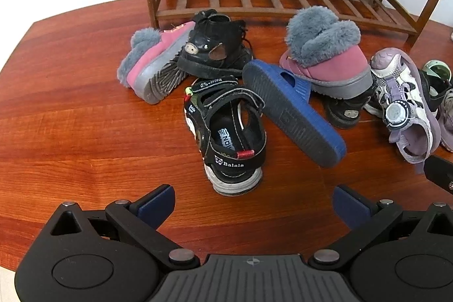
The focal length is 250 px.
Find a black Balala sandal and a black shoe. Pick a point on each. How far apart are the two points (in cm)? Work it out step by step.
Black Balala sandal: at (221, 110), depth ≈ 31.4 cm
Black shoe: at (214, 52), depth ≈ 31.9 cm
Offset in the image plane ≈ 8.0 cm
Depth offset = 31.9 - 31.4 = 0.5 cm
Straight-line distance = √(offset in the image plane² + depth offset²) = √(8.0² + 0.5²) = 8.0 cm
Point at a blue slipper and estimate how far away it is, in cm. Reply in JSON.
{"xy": [285, 94], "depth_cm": 30.8}
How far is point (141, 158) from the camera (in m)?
0.319
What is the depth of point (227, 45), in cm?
32.5
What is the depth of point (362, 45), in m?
0.540
